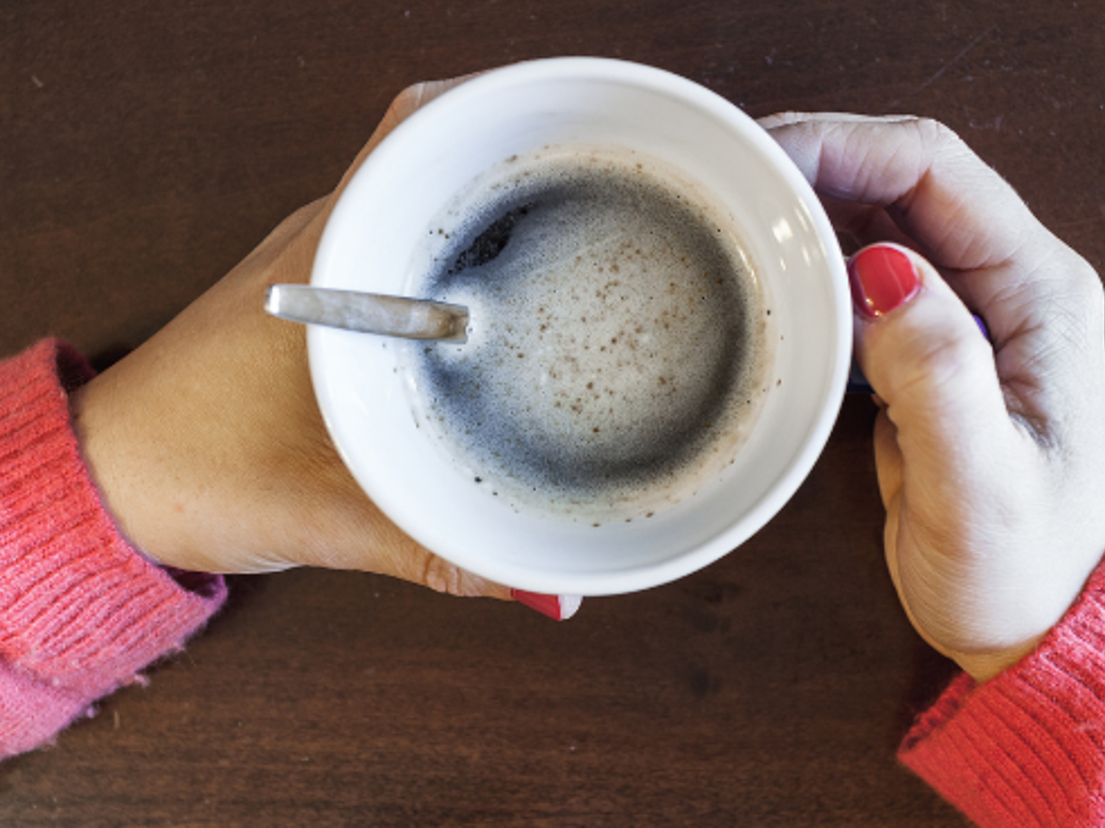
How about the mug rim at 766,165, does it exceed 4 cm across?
Yes.

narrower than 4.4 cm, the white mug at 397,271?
No.

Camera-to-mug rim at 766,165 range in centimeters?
21.8

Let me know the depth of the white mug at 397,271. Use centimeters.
23.6

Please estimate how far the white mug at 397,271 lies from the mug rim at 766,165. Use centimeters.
6.9

